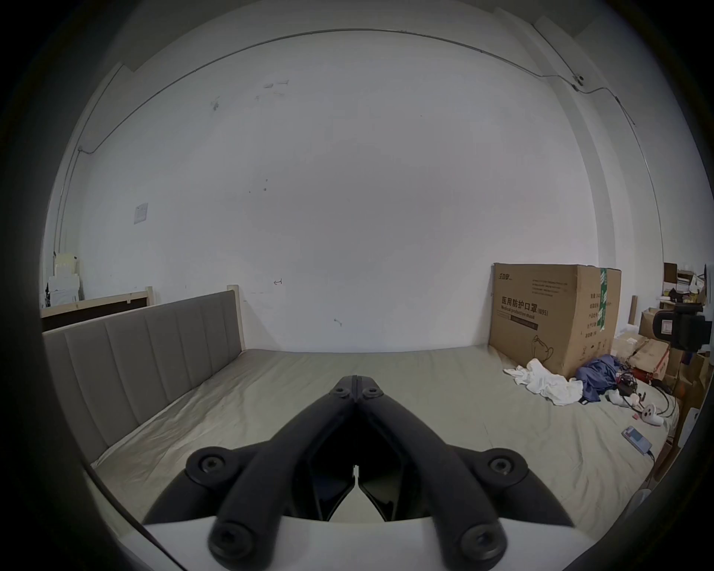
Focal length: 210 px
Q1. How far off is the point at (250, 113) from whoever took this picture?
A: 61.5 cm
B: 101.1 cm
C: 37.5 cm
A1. B

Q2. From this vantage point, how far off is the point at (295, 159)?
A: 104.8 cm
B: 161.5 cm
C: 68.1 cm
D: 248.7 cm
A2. A

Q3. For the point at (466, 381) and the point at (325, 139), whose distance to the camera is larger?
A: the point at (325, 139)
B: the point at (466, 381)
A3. A

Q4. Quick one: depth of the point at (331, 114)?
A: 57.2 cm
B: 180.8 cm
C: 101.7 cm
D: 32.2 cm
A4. C

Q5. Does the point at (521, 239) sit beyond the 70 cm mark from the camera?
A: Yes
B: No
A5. A

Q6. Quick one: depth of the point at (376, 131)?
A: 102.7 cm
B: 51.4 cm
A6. A

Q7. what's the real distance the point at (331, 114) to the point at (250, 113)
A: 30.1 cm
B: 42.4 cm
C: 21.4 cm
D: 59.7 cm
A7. D

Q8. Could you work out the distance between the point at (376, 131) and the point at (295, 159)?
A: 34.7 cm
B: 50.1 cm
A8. B

